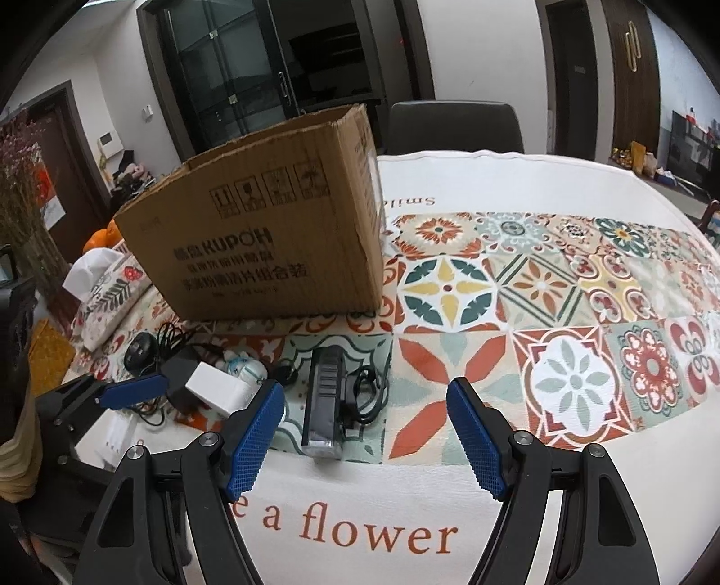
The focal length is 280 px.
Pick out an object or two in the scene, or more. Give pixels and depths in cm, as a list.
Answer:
- tablecloth [563,288]: 20.7 cm

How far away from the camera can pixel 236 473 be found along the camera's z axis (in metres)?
0.064

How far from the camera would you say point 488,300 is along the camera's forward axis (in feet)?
0.711

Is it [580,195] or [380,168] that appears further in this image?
[380,168]

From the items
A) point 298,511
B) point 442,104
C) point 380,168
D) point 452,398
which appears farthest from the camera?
point 442,104

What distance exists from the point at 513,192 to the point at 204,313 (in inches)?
17.28

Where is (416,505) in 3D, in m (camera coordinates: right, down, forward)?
(0.029, 0.109, 0.125)

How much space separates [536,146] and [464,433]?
5.183ft

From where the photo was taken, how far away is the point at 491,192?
35.3 cm

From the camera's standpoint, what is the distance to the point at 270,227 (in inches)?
6.74

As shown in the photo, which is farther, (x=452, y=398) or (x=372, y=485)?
(x=372, y=485)

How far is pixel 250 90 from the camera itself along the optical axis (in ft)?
3.586

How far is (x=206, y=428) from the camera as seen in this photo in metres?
0.180

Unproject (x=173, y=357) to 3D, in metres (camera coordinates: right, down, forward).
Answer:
(-0.168, 0.042, 0.200)

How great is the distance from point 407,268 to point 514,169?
355mm

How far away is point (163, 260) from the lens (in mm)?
201

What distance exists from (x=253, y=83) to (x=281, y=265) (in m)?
1.600

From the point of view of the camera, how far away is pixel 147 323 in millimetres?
296
